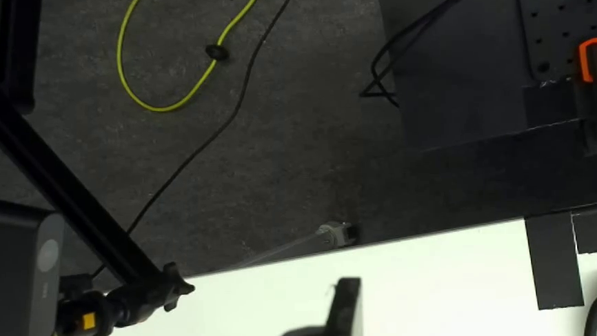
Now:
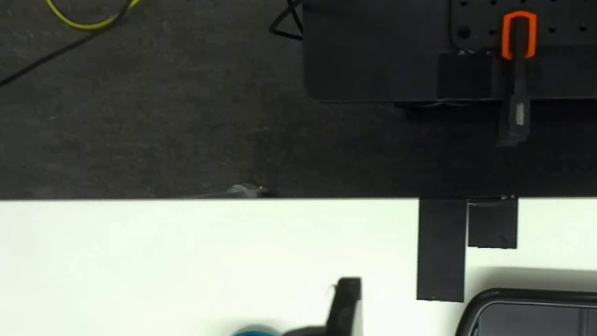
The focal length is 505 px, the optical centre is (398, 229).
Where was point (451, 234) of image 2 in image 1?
[561, 246]
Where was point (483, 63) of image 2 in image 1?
[565, 88]
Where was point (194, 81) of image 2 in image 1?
[267, 138]
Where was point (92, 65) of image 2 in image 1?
[176, 142]
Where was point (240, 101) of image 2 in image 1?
[311, 147]
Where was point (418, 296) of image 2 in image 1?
[540, 306]
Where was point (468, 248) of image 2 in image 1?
[579, 255]
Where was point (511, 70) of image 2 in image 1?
[594, 91]
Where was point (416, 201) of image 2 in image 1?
[521, 221]
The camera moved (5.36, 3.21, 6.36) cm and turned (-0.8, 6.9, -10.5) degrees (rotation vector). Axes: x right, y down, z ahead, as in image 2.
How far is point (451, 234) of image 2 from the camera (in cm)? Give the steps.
Match in image 1: (561, 246)
Lens distortion: small
With the camera's turn undone = (561, 246) rotated by (0.8, -6.9, 10.5) degrees = (491, 262)
Disparity in x = 491 - 451 = 40 px
Pixels from centre = 491 - 398 = 93 px
Depth = (focal length · move right - pixels from centre · move ahead) / disparity = (505 · 5.36 - 93 · 6.36) / 40 = (2706.8 - 591.48) / 40 = 2115.32 / 40 = 52.9 cm
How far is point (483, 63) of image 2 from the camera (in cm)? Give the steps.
Match in image 1: (565, 88)
Lens distortion: small
With the camera's turn undone = (565, 88) rotated by (0.8, -6.9, 10.5) degrees = (523, 112)
Disparity in y = 112 - 63 = 49 px
Pixels from centre = 112 - 229 = -117 px
Depth = (focal length · move down - pixels from centre · move ahead) / disparity = (505 · 3.21 - (-117) · 6.36) / 49 = (1621.05 - (-744.12)) / 49 = 2365.17 / 49 = 48.3 cm
